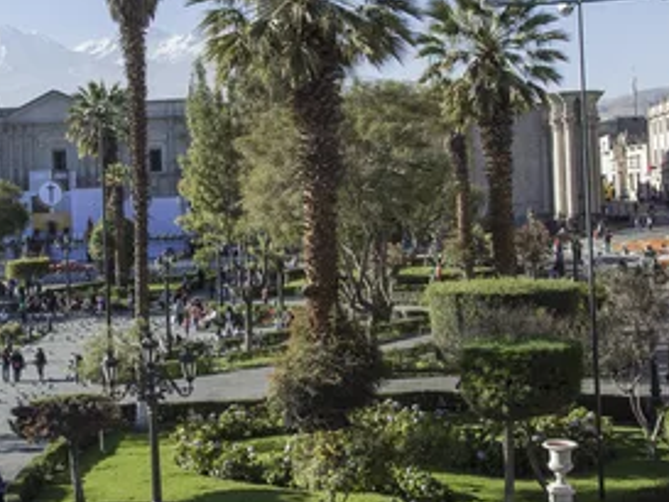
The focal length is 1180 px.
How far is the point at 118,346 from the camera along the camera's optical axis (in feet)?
81.2

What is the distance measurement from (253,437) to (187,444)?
2.30 metres

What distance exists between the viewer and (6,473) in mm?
22164

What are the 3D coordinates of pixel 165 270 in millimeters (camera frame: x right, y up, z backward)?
(-4043, -466, -27963)

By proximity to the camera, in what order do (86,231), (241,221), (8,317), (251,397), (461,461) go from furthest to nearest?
(86,231)
(8,317)
(241,221)
(251,397)
(461,461)

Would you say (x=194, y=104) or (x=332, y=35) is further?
(x=194, y=104)

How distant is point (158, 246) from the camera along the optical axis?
71.0 m

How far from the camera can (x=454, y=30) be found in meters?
32.0

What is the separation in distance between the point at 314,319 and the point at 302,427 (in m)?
1.93

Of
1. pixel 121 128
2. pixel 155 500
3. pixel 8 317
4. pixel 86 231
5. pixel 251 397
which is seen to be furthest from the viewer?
pixel 86 231

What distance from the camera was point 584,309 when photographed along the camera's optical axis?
28.2m

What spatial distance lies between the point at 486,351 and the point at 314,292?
619 cm

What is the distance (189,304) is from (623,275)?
68.5 ft

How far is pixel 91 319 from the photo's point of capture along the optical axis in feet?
154

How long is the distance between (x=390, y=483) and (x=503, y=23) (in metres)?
17.0

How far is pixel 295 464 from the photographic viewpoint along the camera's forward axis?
62.9ft

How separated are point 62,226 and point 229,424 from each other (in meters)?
53.4

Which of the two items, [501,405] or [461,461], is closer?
[501,405]

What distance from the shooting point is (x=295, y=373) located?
2123 cm

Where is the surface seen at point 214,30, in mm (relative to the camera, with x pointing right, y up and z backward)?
(-2308, 4237, -22340)

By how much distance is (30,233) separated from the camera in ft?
244

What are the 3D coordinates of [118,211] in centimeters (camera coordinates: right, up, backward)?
(-913, 166, -4930)
